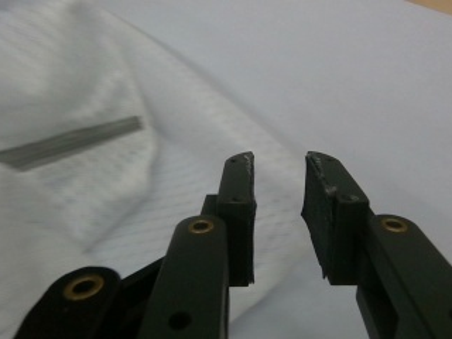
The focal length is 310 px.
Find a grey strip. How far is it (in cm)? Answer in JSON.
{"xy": [62, 146], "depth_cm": 20.8}
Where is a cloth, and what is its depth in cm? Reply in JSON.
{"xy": [69, 191], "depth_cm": 18.8}
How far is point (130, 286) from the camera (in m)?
0.06
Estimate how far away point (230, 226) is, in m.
0.08
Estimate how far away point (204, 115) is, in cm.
21.1
